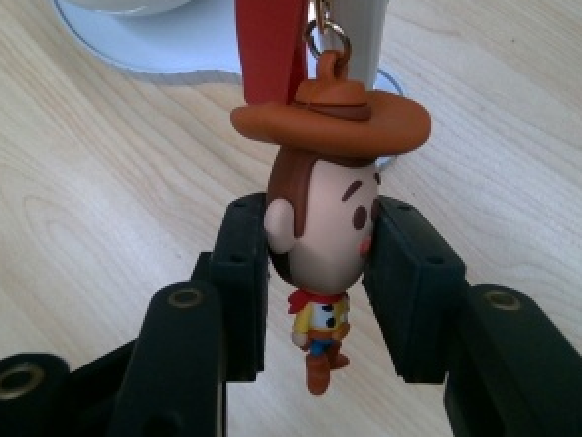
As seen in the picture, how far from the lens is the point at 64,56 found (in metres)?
0.25

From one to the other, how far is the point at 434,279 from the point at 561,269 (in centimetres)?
17.2

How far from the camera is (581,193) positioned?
8.35 inches

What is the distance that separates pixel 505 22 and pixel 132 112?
0.21 m

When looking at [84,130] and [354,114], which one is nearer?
[354,114]

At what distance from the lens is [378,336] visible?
0.712 feet

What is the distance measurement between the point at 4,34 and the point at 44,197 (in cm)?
10.7

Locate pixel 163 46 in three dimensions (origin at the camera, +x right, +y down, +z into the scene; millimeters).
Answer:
(-69, -93, 231)

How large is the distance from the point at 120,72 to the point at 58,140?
0.175 ft

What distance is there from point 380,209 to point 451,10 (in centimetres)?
18.1

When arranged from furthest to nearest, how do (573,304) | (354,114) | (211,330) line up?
(573,304) > (354,114) > (211,330)

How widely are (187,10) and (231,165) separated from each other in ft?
0.28

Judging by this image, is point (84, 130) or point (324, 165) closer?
point (324, 165)

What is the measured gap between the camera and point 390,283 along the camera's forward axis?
88mm

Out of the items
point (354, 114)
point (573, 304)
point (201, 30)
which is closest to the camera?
point (354, 114)

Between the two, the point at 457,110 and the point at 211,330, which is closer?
the point at 211,330

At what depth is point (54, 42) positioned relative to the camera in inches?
10.02

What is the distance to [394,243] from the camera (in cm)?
8.6

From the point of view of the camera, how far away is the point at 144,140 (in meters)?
0.24

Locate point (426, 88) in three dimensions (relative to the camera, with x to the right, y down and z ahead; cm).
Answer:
(7.0, -6.8, 22.6)

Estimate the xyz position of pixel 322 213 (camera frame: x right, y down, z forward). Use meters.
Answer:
(0.006, -0.001, 0.089)

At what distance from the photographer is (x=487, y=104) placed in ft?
0.73

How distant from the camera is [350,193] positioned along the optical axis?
9.0 cm
